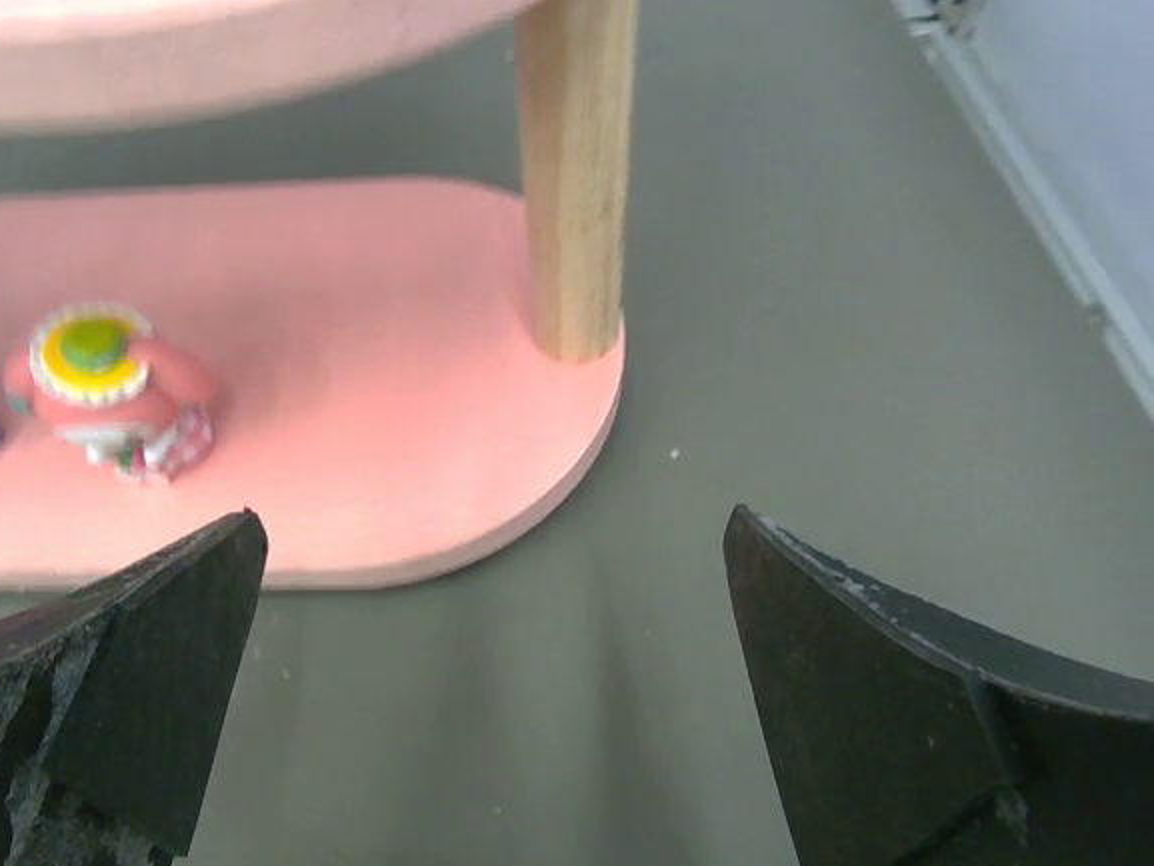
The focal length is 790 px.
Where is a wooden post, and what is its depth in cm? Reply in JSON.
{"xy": [579, 35], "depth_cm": 17.6}
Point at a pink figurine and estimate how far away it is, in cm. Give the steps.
Position in the image: (117, 391)
Opposite edges: (36, 332), (207, 454)
Size in the image = sqrt((207 - 36)**2 + (454 - 332)**2) = 210 px
Actual size ~ 6.2 cm
Depth = focal length * actual size / size in the image = 790 * 6.2 / 210 = 23.3 cm
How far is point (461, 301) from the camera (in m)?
0.29
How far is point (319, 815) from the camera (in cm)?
22.2
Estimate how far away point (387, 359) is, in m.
0.28
